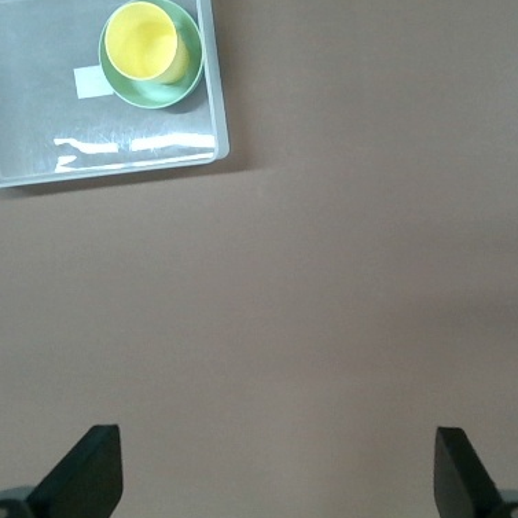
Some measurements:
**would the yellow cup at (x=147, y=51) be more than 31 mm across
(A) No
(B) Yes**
B

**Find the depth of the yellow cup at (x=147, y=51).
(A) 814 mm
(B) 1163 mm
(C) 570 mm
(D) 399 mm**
C

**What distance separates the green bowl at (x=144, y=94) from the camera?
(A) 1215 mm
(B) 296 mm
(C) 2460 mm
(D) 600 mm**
D

